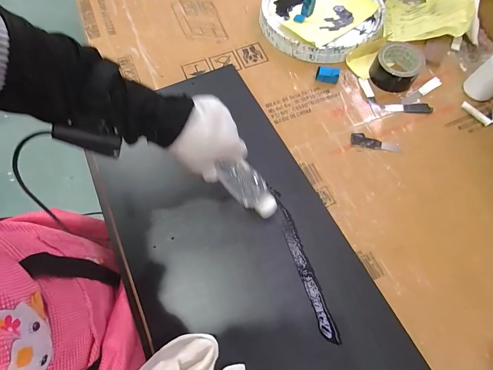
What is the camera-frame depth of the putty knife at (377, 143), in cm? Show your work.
Edge pixels: (350, 138), (399, 148)
Actual size across the view ≈ 9.9 cm
Apparent size = √((399 − 350)² + (148 − 138)²) = 50 px
Focal length ≈ 290 px
Distance = focal length × actual size / apparent size = 290 × 9.9 / 50 = 57.4 cm
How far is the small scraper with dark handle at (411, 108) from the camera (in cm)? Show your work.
Edge pixels: (384, 108), (432, 108)
Actual size across the view ≈ 10.4 cm
Apparent size = 432 − 384 = 48 px
Distance = focal length × actual size / apparent size = 290 × 10.4 / 48 = 62.8 cm
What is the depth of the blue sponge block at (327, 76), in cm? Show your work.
Edge pixels: (316, 72), (339, 76)
Actual size across the view ≈ 5.2 cm
Apparent size = √((339 − 316)² + (76 − 72)²) = 23 px
Distance = focal length × actual size / apparent size = 290 × 5.2 / 23 = 65.6 cm
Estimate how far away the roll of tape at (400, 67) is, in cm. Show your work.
Edge pixels: (410, 43), (385, 91)
Actual size across the view ≈ 11.7 cm
Apparent size = √((410 − 385)² + (91 − 43)²) = 54 px
Distance = focal length × actual size / apparent size = 290 × 11.7 / 54 = 62.8 cm
